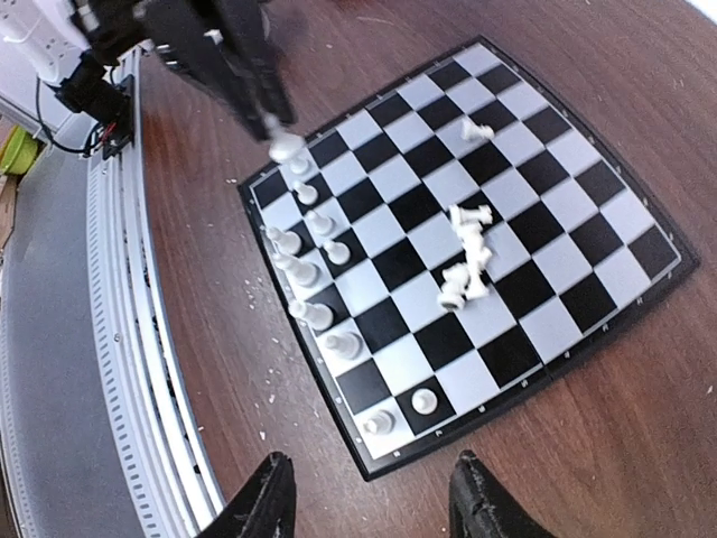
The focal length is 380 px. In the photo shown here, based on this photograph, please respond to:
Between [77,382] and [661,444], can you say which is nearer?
[661,444]

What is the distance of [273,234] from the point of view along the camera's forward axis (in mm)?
279

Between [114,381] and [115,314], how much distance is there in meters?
0.078

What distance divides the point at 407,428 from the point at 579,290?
0.146 m

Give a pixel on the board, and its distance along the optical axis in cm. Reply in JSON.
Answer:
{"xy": [538, 224], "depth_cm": 24.4}

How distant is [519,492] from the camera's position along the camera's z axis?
0.212 metres

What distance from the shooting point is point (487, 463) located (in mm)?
225

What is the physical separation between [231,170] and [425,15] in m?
0.277

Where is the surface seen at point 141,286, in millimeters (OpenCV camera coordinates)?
(-250, 23, 377)

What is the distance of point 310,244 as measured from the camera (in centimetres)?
29.8

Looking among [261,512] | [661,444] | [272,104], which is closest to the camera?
[261,512]

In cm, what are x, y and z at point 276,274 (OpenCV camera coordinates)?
(-7.1, 0.6, 30.3)

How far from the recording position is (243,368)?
306 mm

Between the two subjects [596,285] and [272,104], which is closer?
[272,104]

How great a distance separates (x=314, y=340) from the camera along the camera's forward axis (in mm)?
274

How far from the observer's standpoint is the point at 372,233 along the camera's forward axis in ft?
0.928

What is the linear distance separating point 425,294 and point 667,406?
0.642 feet

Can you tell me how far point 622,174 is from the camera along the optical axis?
232 millimetres
